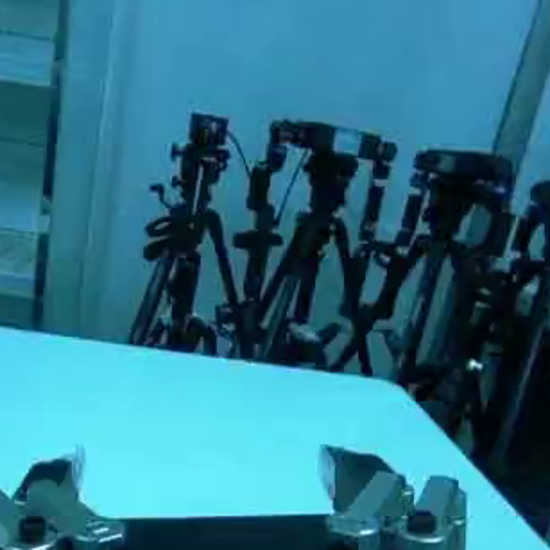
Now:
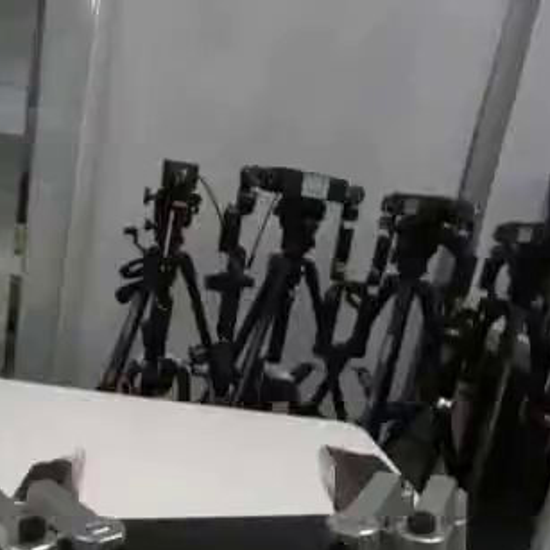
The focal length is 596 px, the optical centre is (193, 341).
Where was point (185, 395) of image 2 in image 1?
[212, 352]
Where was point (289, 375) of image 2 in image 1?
[315, 336]
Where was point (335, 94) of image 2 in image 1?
[368, 45]
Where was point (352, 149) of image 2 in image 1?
[383, 104]
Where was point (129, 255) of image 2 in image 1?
[156, 212]
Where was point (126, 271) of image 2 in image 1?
[152, 229]
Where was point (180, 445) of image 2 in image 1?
[217, 398]
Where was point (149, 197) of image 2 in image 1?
[176, 153]
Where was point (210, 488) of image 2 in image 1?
[250, 440]
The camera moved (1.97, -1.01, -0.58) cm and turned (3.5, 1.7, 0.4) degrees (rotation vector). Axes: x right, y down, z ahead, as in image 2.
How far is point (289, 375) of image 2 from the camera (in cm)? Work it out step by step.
In image 1: (315, 336)
Lens distortion: small
Corrected for the turn = (315, 336) rotated by (-3.5, -1.7, -0.4) degrees = (297, 372)
Parallax in x = 297 - 289 = 8 px, too small to triangulate
Depth by eye ≈ 136.3 cm
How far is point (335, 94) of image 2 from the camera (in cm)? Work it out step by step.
In image 1: (368, 45)
Lens distortion: small
Corrected for the turn = (368, 45) rotated by (-3.5, -1.7, -0.4) degrees = (343, 90)
Parallax in x = 343 - 335 = 8 px, too small to triangulate
Depth by eye ≈ 158.7 cm
